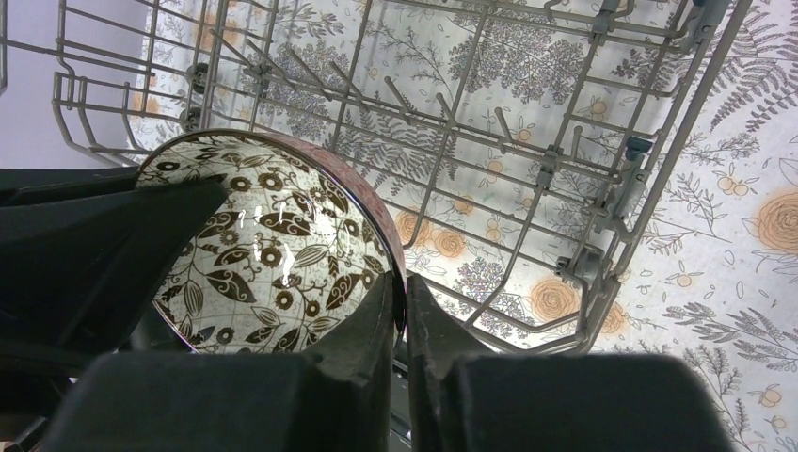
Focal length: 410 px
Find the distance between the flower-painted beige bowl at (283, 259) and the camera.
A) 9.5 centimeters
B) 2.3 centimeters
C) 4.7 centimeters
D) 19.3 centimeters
D
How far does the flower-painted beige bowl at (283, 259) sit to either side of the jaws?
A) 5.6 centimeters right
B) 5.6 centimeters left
B
